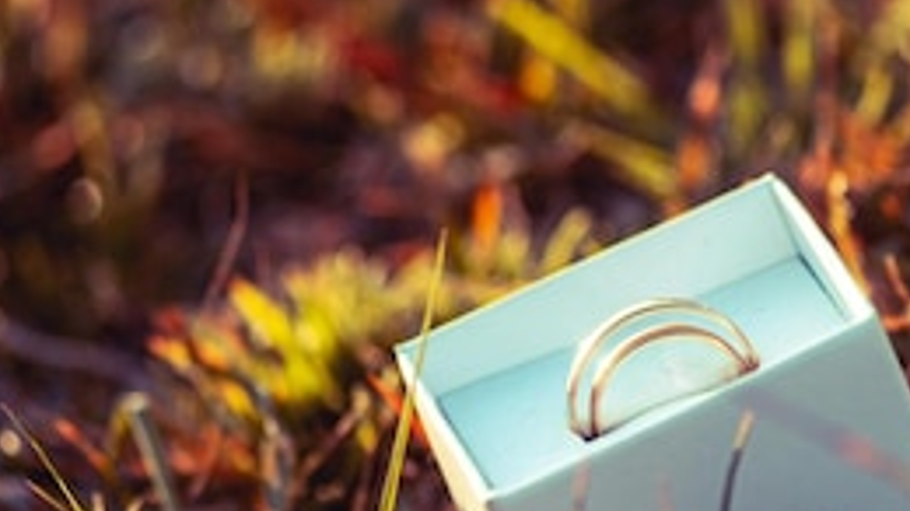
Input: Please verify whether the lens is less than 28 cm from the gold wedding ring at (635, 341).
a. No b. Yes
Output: a
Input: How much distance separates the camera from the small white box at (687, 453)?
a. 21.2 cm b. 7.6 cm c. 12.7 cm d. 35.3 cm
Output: d
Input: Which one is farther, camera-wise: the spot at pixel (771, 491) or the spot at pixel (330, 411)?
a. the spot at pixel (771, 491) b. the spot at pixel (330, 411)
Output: b
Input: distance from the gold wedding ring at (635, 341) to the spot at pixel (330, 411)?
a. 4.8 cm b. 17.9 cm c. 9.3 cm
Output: c
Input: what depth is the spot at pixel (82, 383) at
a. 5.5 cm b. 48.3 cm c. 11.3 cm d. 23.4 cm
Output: b
